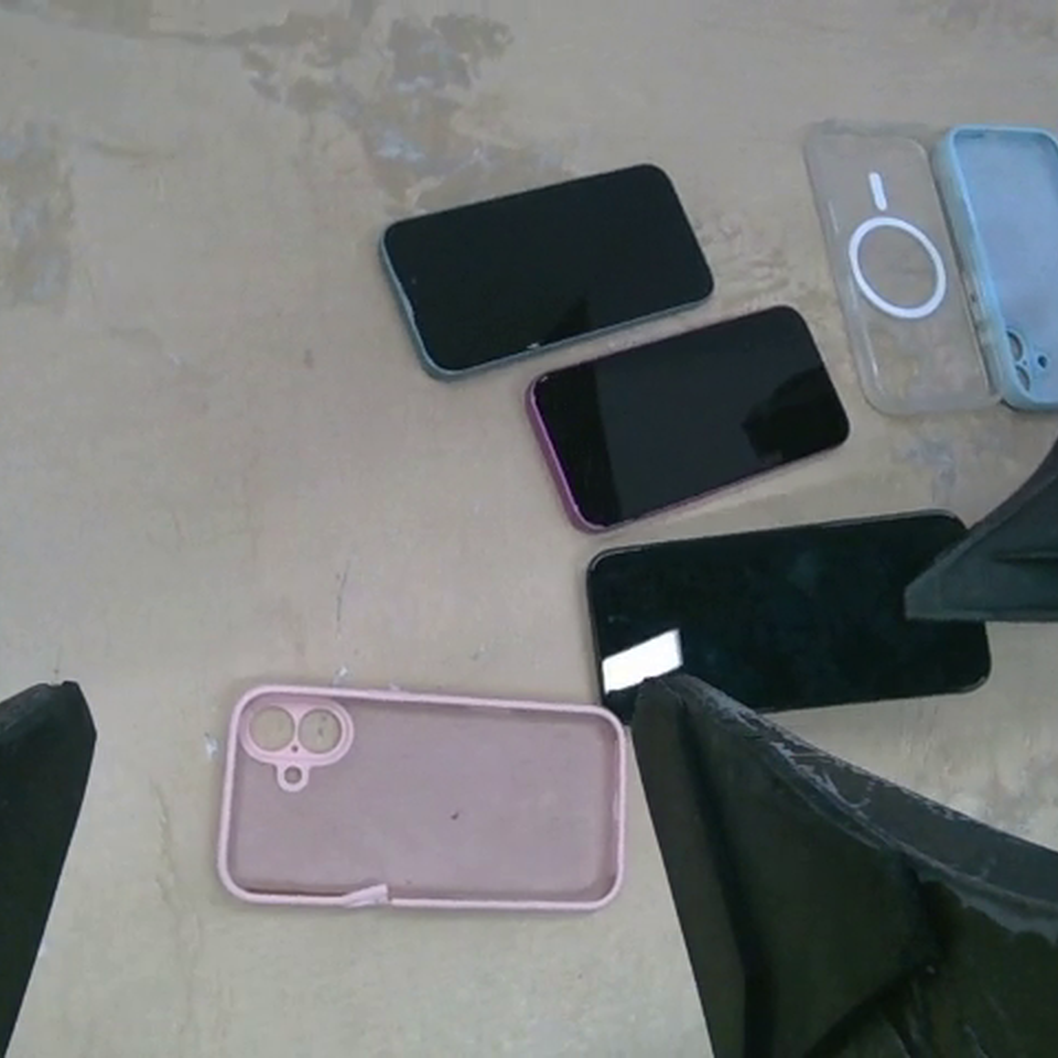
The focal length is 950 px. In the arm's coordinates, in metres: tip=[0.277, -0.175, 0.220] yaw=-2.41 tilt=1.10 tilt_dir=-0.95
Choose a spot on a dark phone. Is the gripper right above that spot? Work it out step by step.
Dark phone: pixel (543, 265)
Spot straight below the gripper: (270, 748)
Offset right in the image ≈ 0.105 m
Offset up in the image ≈ 0.203 m
Image right, in the arm's axes = (cos(yaw), sin(yaw)) = (cos(-2.41), sin(-2.41)) = (-0.744, -0.668)
Image up, in the arm's axes = (-sin(yaw), cos(yaw)) = (0.668, -0.744)
Move = offset right * image right + offset up * image up = 0.105 * (-0.744, -0.668) + 0.203 * (0.668, -0.744) = (0.057, -0.221) m
Target = tip + move = (0.277, -0.175) + (0.057, -0.221) = (0.334, -0.396) m
Length of the move = sqrt(0.057^2 + (-0.221)^2) = 0.228 m
Lined up (within 0.02 m)? 0.228 >= 0.02, so no
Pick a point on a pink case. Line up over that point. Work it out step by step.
Pink case: pixel (452, 810)
Spot straight below the gripper: (270, 748)
Offset right in the image ≈ 0.068 m
Offset up in the image ≈ -0.021 m
Image right, in the arm's axes = (cos(yaw), sin(yaw)) = (cos(-2.41), sin(-2.41)) = (-0.744, -0.668)
Image up, in the arm's axes = (-sin(yaw), cos(yaw)) = (0.668, -0.744)
Move = offset right * image right + offset up * image up = 0.068 * (-0.744, -0.668) + (-0.021) * (0.668, -0.744) = (-0.065, -0.030) m
Target = tip + move = (0.277, -0.175) + (-0.065, -0.030) = (0.212, -0.205) m
Length of the move = sqrt((-0.065)^2 + (-0.030)^2) = 0.072 m
Already lined up (within 0.02 m)? 0.072 >= 0.02, so no
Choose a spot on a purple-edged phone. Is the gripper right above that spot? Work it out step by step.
Purple-edged phone: pixel (697, 408)
Spot straight below the gripper: (270, 748)
Offset right in the image ≈ 0.174 m
Offset up in the image ≈ 0.145 m
Image right, in the arm's axes = (cos(yaw), sin(yaw)) = (cos(-2.41), sin(-2.41)) = (-0.744, -0.668)
Image up, in the arm's axes = (-sin(yaw), cos(yaw)) = (0.668, -0.744)
Move = offset right * image right + offset up * image up = 0.174 * (-0.744, -0.668) + 0.145 * (0.668, -0.744) = (-0.033, -0.224) m
Target = tip + move = (0.277, -0.175) + (-0.033, -0.224) = (0.244, -0.399) m
Length of the move = sqrt((-0.033)^2 + (-0.224)^2) = 0.226 m
Lined up (within 0.02 m)? 0.226 >= 0.02, so no
